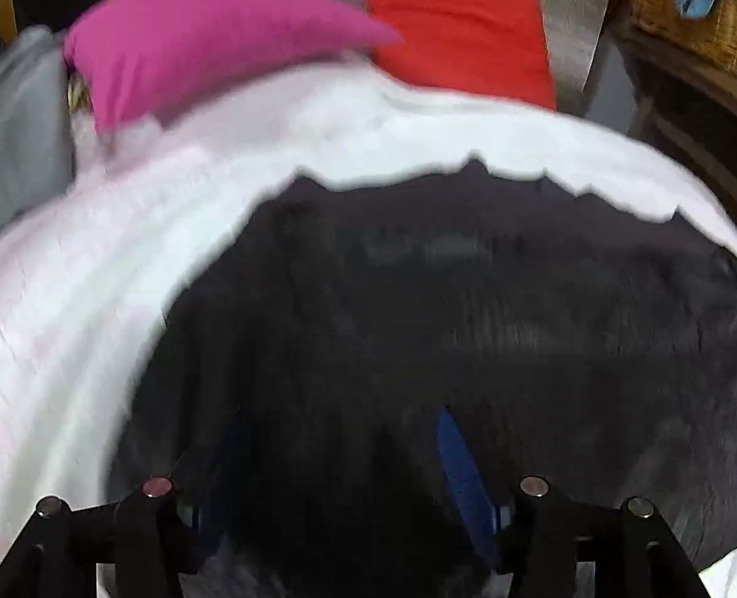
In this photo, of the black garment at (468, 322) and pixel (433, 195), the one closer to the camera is the black garment at (468, 322).
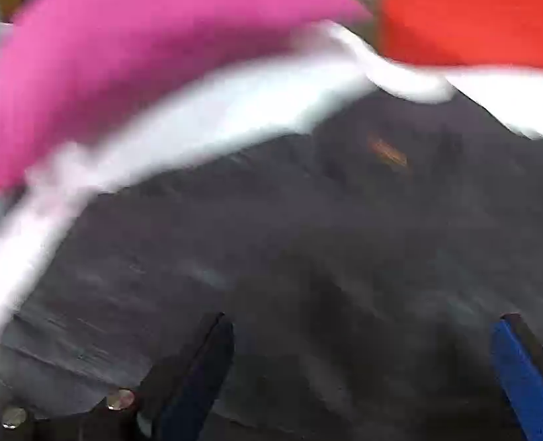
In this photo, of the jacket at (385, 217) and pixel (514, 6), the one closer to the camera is the jacket at (385, 217).
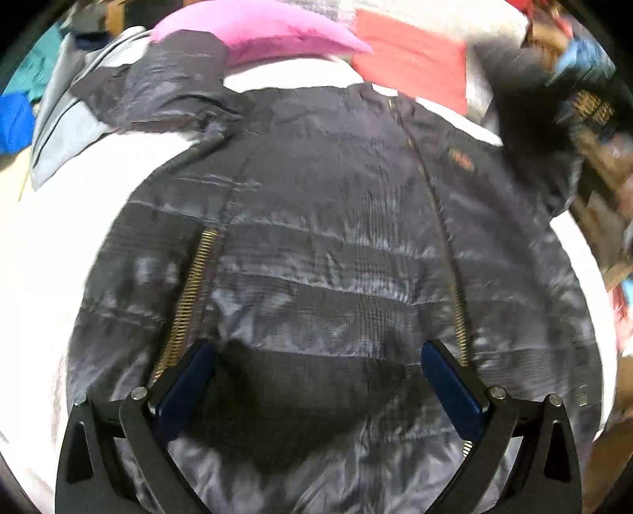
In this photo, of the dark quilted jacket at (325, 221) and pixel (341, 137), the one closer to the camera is the dark quilted jacket at (325, 221).
